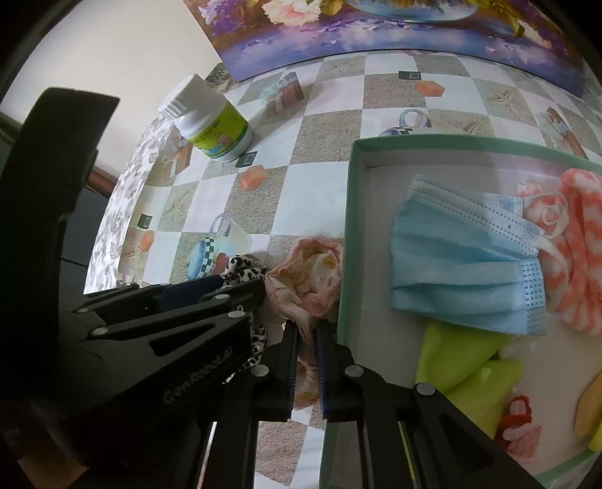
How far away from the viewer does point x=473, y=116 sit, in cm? Roughly 13.1 cm from the viewpoint.
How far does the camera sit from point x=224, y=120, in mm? 183 mm or so.
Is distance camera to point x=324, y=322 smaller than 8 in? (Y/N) Y
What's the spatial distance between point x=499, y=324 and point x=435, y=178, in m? Around 0.106 m, point to point.
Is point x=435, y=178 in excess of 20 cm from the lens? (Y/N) N
